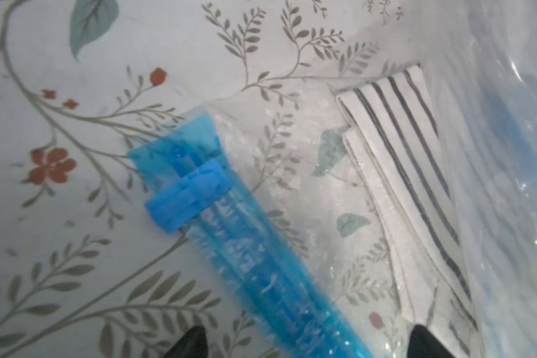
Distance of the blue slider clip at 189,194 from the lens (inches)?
4.0 in.
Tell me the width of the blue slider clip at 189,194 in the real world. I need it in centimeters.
1.4 cm.
